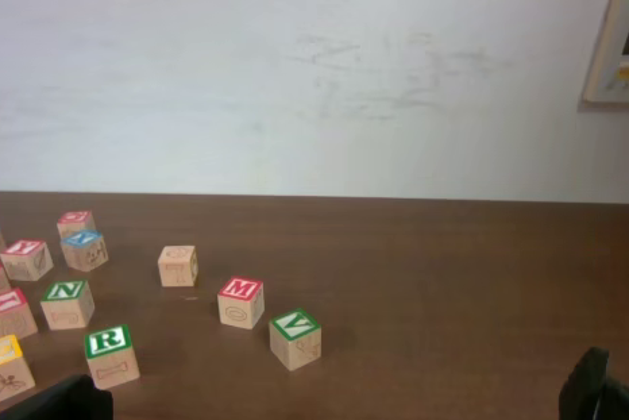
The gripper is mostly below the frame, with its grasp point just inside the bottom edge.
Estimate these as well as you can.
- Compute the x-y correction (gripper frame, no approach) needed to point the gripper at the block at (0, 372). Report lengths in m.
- 0.218 meters to the left / 0.136 meters down
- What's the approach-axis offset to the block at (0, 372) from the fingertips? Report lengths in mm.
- about 163 millimeters
